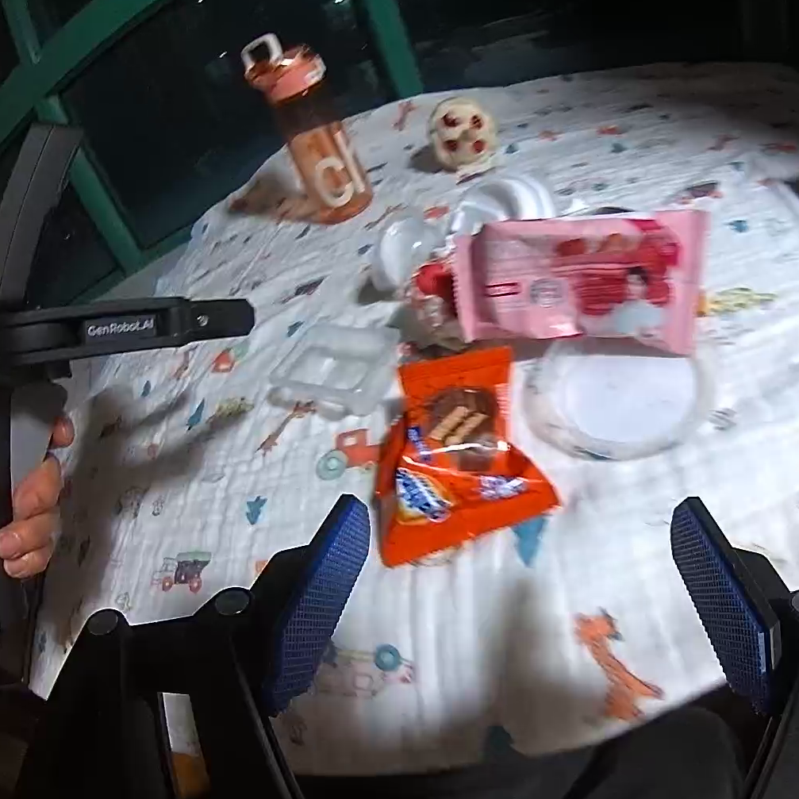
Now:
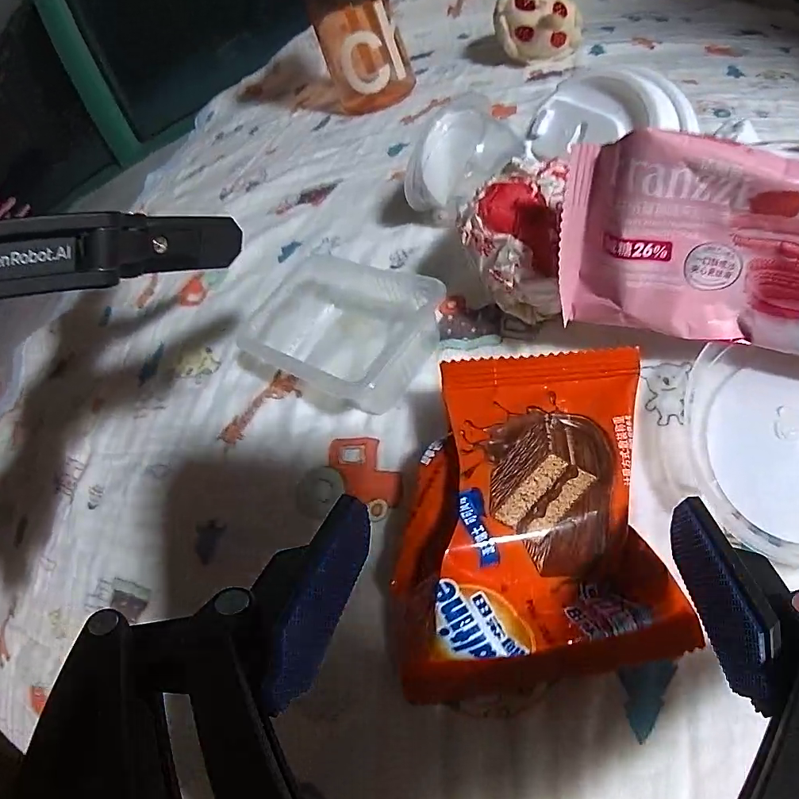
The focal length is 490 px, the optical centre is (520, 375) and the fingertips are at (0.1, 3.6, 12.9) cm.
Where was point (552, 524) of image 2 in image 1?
[462, 441]
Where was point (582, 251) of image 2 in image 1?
[472, 297]
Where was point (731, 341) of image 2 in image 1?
[572, 336]
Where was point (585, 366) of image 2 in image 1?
[479, 361]
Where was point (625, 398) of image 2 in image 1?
[503, 374]
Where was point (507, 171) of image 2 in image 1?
[430, 258]
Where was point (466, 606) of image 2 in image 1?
[414, 481]
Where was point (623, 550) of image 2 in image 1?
[507, 455]
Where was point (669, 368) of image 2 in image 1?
[541, 362]
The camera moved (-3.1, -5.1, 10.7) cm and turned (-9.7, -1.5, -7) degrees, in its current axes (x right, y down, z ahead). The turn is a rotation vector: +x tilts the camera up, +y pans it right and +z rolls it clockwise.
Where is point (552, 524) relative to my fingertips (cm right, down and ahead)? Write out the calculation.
Same point in image 1: (462, 441)
Lens distortion: small
Without the rotation = (462, 441) rotated by (9.7, 1.5, 7) degrees = (473, 351)
Disparity in y = 351 − 524 = -173 px
Pixels from centre = 351 − 375 = -24 px
Depth = (focal length × move down − pixels from centre × move ahead) / disparity = (490 × (-5.1) − (-24) × 10.7) / (-173) = (-2499 − (-256.8)) / (-173) = -2242.2 / (-173) = 13.0 cm
Right of the camera ≈ 0.9 cm
Down from the camera ≈ 4.1 cm
Offset = (right, down, depth) − fingertips = (0.9, 4.1, 13.0) − (0.1, 3.6, 12.9) = (0.8, 0.5, 0.1) cm
Between the fingers? yes
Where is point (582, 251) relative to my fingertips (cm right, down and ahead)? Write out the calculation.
Same point in image 1: (472, 297)
Lens distortion: small
Without the rotation = (472, 297) rotated by (9.7, 1.5, 7) degrees = (499, 204)
Disparity in x = 499 − 582 = -83 px
Pixels from centre = 499 − 520 = -21 px
Depth = (focal length × move right − pixels from centre × move ahead) / disparity = (490 × (-3.1) − (-21) × 10.7) / (-83) = (-1519 − (-224.7)) / (-83) = -1294.3 / (-83) = 15.6 cm
Right of the camera ≈ 2.1 cm
Down from the camera ≈ -4.1 cm
Offset = (right, down, depth) − fingertips = (2.1, -4.1, 15.6) − (0.1, 3.6, 12.9) = (2.0, -7.7, 2.7) cm
Between the fingers? no
